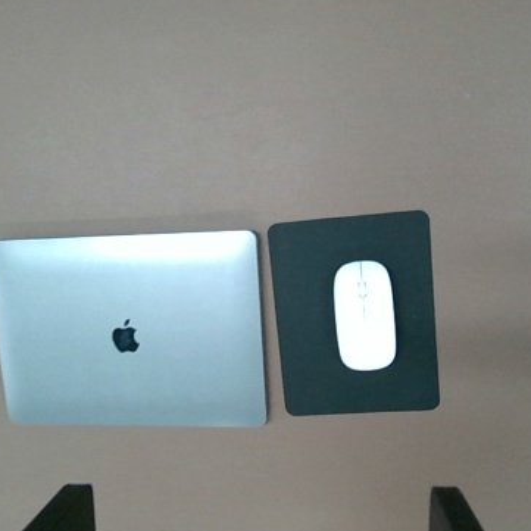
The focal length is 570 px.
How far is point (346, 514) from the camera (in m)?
0.633
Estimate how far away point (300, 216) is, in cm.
58.4
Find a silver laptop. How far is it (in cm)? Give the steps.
Location: (124, 330)
Edges: (121, 235), (129, 423)
Span in pixels = sqrt((129 - 121)^2 + (423 - 235)^2) = 188 px
Actual span ≈ 21.0 cm
Distance = focal length * actual span / span in pixels = 570 * 21.0 / 188 = 63.7 cm
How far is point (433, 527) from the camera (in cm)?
14.8
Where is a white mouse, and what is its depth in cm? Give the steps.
Location: (362, 293)
Edges: (360, 260), (368, 369)
Span in pixels = sqrt((368 - 360)^2 + (369 - 260)^2) = 109 px
Actual span ≈ 11.2 cm
Distance = focal length * actual span / span in pixels = 570 * 11.2 / 109 = 58.6 cm
